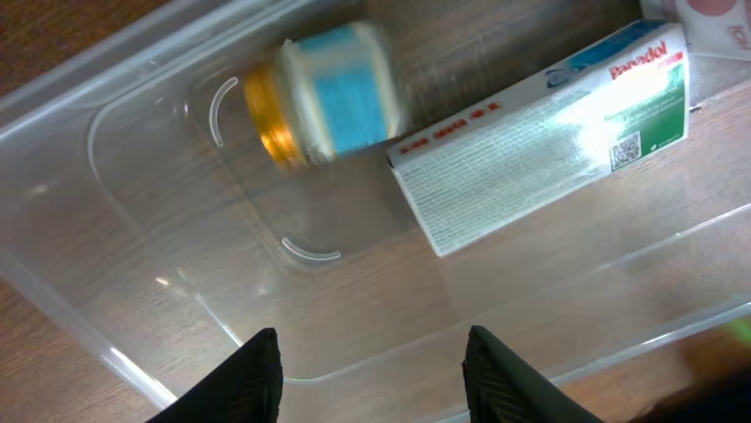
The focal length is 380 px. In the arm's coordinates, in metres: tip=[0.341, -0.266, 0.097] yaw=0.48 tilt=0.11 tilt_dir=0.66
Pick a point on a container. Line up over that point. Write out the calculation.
Container: at (153, 215)
Where the gripper would land: (353, 191)
Error right in the picture: about -0.097 m
Error up in the picture: about -0.009 m
Picture right, in the arm's axes = (cos(yaw), sin(yaw)) = (cos(0.48), sin(0.48)) = (0.887, 0.462)
Picture up, in the arm's axes = (-sin(yaw), cos(yaw)) = (-0.462, 0.887)
Move = error right * picture right + error up * picture up = -0.097 * (0.887, 0.462) + (-0.009) * (-0.462, 0.887) = (-0.082, -0.053) m
New position = tip + move = (0.341, -0.266) + (-0.082, -0.053) = (0.259, -0.319) m
Length of the move = sqrt((-0.082)^2 + (-0.053)^2) = 0.098 m
Lined up before the move (within 0.02 m)? 0.098 >= 0.02, so no
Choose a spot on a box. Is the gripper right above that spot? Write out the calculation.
Box: at (593, 113)
Where the gripper would land: (353, 191)
Error right in the picture: about 0.095 m
Error up in the picture: about 0.044 m
Picture right, in the arm's axes = (cos(yaw), sin(yaw)) = (cos(0.48), sin(0.48)) = (0.887, 0.462)
Picture up, in the arm's axes = (-sin(yaw), cos(yaw)) = (-0.462, 0.887)
Move = error right * picture right + error up * picture up = 0.095 * (0.887, 0.462) + 0.044 * (-0.462, 0.887) = (0.064, 0.083) m
New position = tip + move = (0.341, -0.266) + (0.064, 0.083) = (0.405, -0.183) m
Length of the move = sqrt(0.064^2 + 0.083^2) = 0.105 m
Lined up (within 0.02 m)? 0.105 >= 0.02, so no
